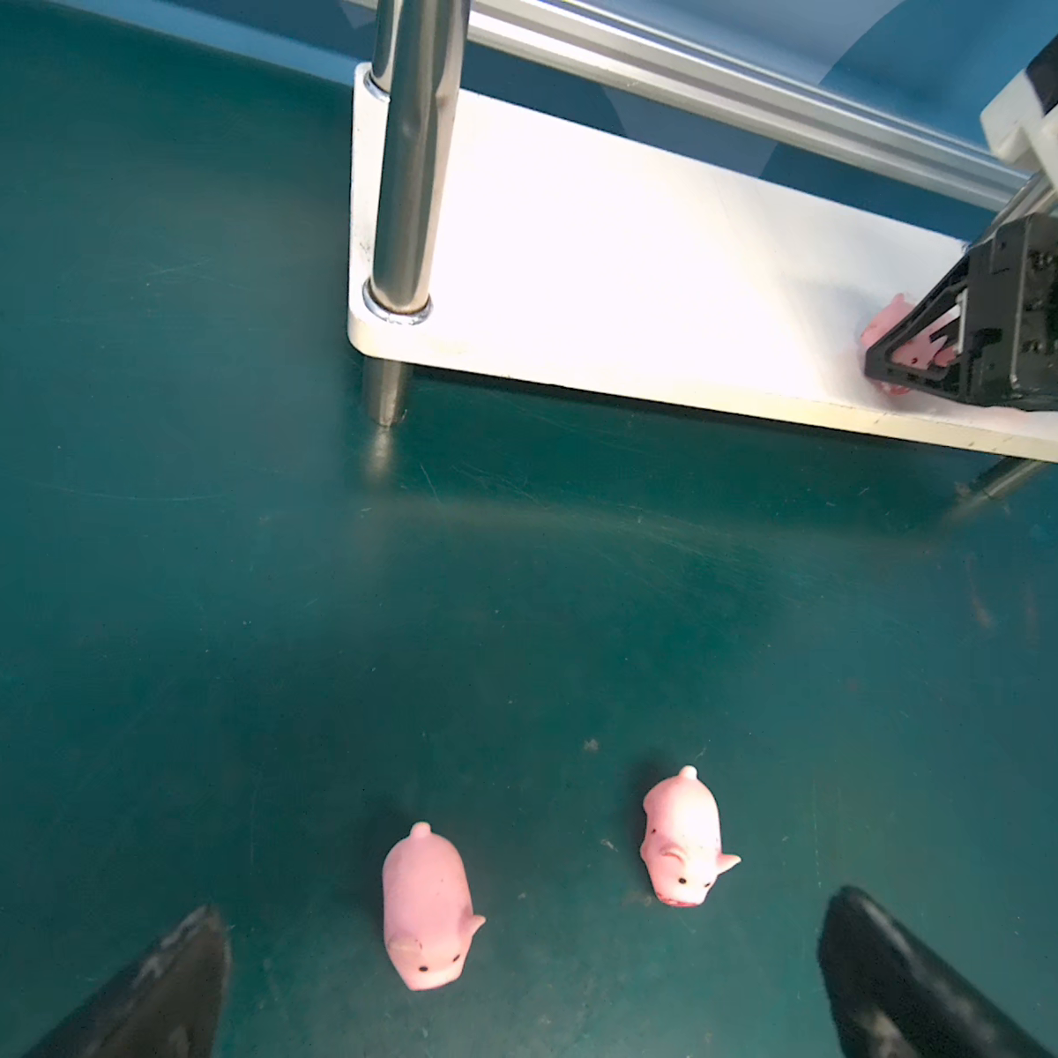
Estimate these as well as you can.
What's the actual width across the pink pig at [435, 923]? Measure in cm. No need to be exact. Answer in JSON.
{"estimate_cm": 3}

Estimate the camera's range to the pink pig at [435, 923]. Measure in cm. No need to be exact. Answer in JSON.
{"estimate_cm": 20}

